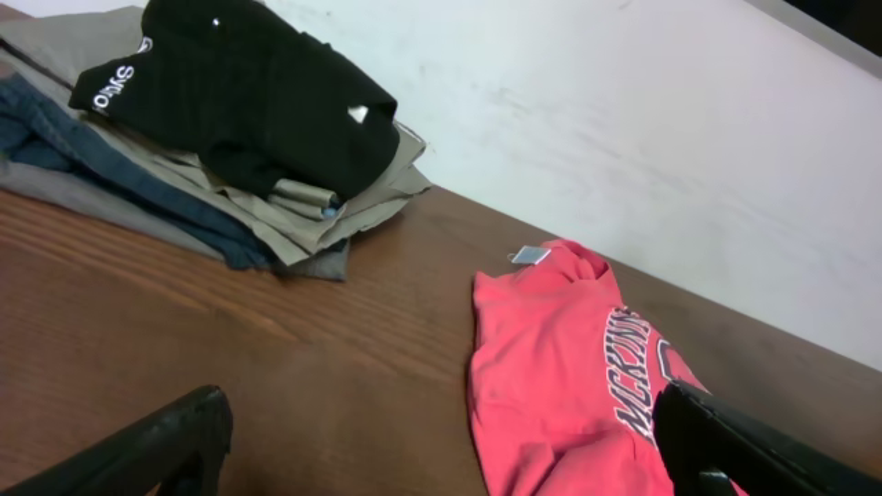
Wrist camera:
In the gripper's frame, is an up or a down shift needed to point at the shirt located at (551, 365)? For pointing at the shirt located at (551, 365), the required vertical shift in the gripper's own frame is down.
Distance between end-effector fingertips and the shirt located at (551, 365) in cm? The distance separating the shirt located at (551, 365) from the fingertips is 31.0 cm.
